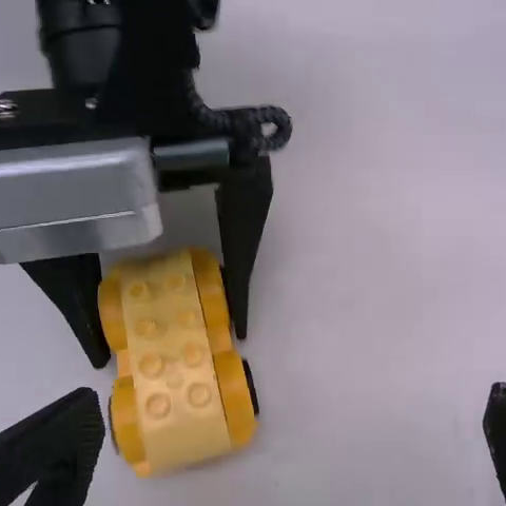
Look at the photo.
Looking at the picture, what's the actual width of the yellow car? Roughly is fine. Tell me briefly. 2 inches or so.
Figure out the length of the yellow car. Roughly is fine. Tell me briefly. That's around 3 inches.
Can you tell how far the yellow car is from the camera? Roughly is fine. Tell me briefly. 6 inches or so.
